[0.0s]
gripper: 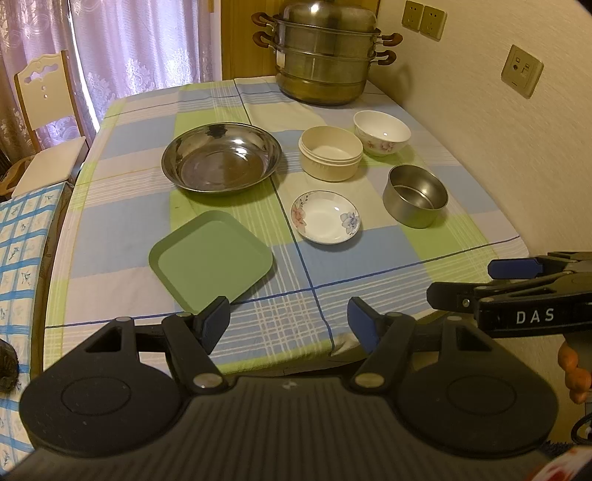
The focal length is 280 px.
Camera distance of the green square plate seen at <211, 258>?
37.1 centimetres.
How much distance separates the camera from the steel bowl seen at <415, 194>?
48.6 centimetres.
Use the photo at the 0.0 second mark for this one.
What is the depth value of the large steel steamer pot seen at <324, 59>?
56.6 centimetres.
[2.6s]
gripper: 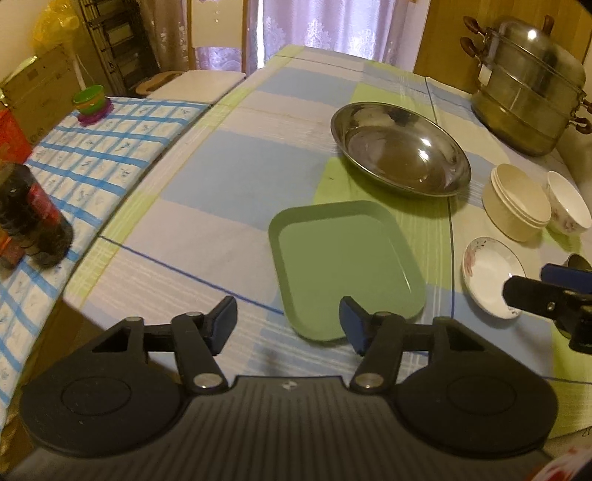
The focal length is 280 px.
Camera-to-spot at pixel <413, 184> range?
34.3 centimetres.
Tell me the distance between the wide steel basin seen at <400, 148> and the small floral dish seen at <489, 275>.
23.1 centimetres.
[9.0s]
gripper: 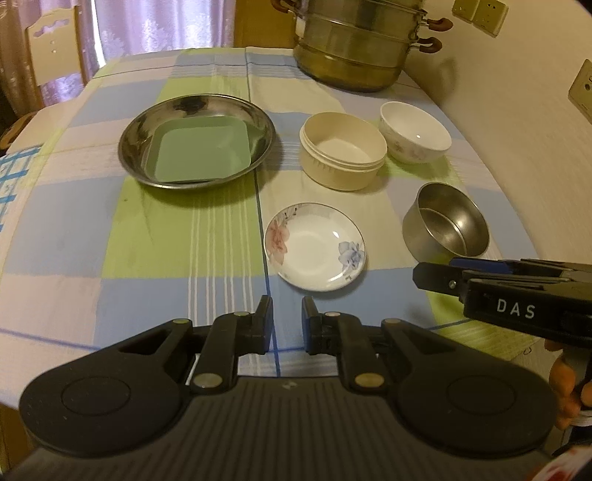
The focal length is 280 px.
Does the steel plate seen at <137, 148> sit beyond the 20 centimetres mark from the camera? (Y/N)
Y.
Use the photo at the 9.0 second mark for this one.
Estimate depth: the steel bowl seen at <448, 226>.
34.5 centimetres.
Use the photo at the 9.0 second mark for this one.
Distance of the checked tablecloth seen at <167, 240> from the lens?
28.1 centimetres.
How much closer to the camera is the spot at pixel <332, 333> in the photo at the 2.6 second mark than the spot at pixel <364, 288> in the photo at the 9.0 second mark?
5.5 centimetres.
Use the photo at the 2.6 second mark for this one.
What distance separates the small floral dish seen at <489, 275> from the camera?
26.5 centimetres.
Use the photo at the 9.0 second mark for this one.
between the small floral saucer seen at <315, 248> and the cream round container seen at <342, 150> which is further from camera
The cream round container.
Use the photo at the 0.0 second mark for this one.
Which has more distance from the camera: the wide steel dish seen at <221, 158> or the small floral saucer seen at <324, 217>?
The wide steel dish.
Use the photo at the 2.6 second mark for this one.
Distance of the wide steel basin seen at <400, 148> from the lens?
38.9 centimetres.
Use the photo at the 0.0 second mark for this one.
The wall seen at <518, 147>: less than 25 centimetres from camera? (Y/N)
N.
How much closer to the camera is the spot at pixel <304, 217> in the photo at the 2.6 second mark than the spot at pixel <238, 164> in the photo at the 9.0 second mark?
5.5 centimetres.
